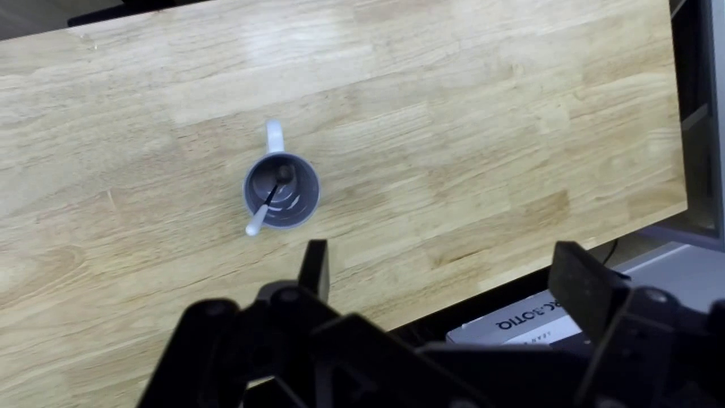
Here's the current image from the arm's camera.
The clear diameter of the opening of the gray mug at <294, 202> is 7.4 centimeters.
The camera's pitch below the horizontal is 72 deg.
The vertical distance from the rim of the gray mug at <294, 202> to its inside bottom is 11.4 centimeters.
